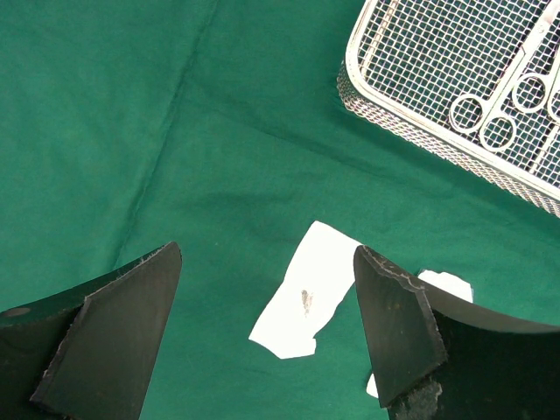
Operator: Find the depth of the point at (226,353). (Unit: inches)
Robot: 11.0 in
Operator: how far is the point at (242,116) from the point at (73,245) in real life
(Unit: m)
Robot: 0.169 m
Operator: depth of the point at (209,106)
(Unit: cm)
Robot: 25.8 cm
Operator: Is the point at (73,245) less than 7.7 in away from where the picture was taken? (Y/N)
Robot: N
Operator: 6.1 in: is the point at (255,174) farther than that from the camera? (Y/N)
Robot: Y
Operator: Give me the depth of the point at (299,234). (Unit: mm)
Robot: 267 mm
